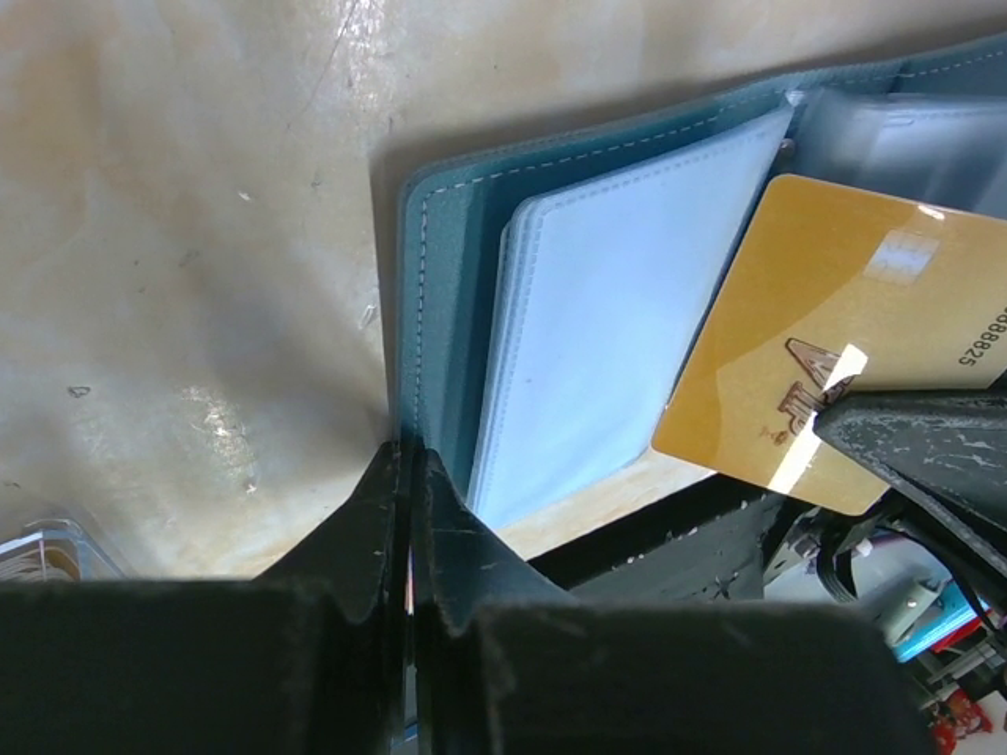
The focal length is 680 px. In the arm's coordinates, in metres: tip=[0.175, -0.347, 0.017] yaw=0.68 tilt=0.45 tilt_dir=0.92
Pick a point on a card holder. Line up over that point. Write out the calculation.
Card holder: pixel (620, 243)
Going straight down, the gripper lands at: (398, 451)
Gap right in the picture ≈ 0.036 m
Gap up in the picture ≈ 0.054 m
Picture right, in the arm's axes = (cos(yaw), sin(yaw)) = (cos(0.68), sin(0.68)) = (0.778, 0.629)
Picture up, in the arm's axes = (-sin(yaw), cos(yaw)) = (-0.629, 0.778)
Move = gap right · picture right + gap up · picture up = 0.036 · (0.778, 0.629) + 0.054 · (-0.629, 0.778) = (-0.006, 0.065) m
New position = tip + move = (0.175, -0.347) + (-0.006, 0.065) = (0.169, -0.282) m
Length of the move = √((-0.006)² + 0.065²) = 0.065 m
Lined up before the move (within 0.02 m)? 0.065 ≥ 0.02, so no
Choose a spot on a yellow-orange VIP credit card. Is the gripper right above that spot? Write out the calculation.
Yellow-orange VIP credit card: pixel (889, 294)
Going straight down, the gripper lands at: (398, 451)
Gap right in the picture ≈ 0.090 m
Gap up in the picture ≈ 0.039 m
Picture right, in the arm's axes = (cos(yaw), sin(yaw)) = (cos(0.68), sin(0.68)) = (0.778, 0.629)
Picture up, in the arm's axes = (-sin(yaw), cos(yaw)) = (-0.629, 0.778)
Move = gap right · picture right + gap up · picture up = 0.090 · (0.778, 0.629) + 0.039 · (-0.629, 0.778) = (0.045, 0.087) m
New position = tip + move = (0.175, -0.347) + (0.045, 0.087) = (0.220, -0.260) m
Length of the move = √(0.045² + 0.087²) = 0.098 m
Lined up (within 0.02 m)? 0.098 ≥ 0.02, so no
